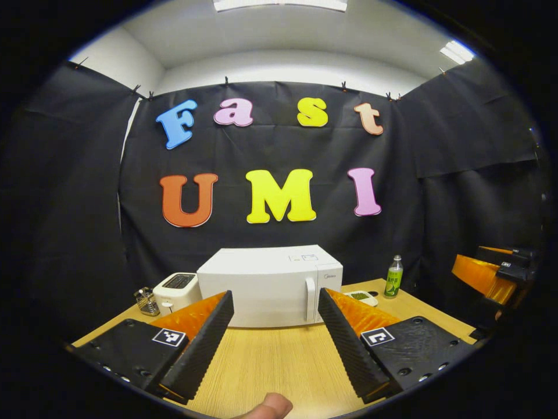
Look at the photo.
Operator: camera to the spot at pixel <310, 246> distance pls
Robot: 695 millimetres.
Operator: How distant is the spot at pixel <397, 162> from the spot at pixel <292, 177>?
Robot: 647 millimetres.
Operator: Tell me how far into the scene the spot at pixel <397, 162> sits, measured from the camera.
Robot: 892 millimetres.
